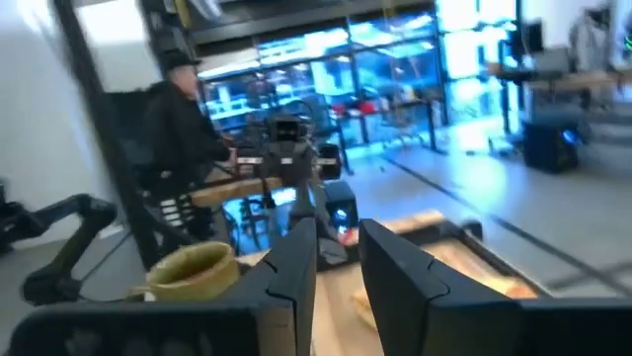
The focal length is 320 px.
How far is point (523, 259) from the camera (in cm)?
189.9
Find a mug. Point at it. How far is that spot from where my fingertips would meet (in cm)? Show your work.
Where the fingertips would meet: at (346, 233), depth: about 10.9 cm
Mug: at (200, 260), depth: about 43.2 cm
Ahead = object depth - fingertip depth = 43.2 - 10.9 = 32.3 cm
Right of the fingertips: about -16.5 cm
Down from the fingertips: about 9.2 cm
Straight-line distance = sqrt(ahead^2 + right^2 + down^2) = sqrt(32.3^2 + (-16.5)^2 + 9.2^2) = 37.4 cm
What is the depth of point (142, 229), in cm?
72.5
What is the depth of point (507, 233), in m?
2.186
